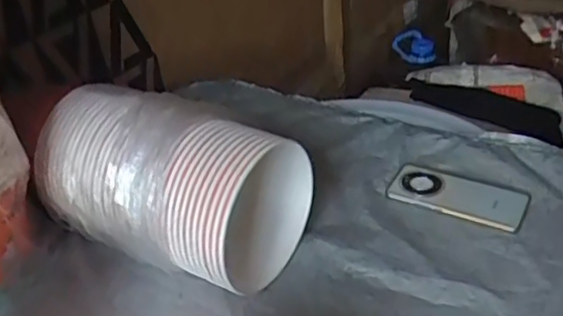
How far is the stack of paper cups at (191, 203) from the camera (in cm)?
64.7
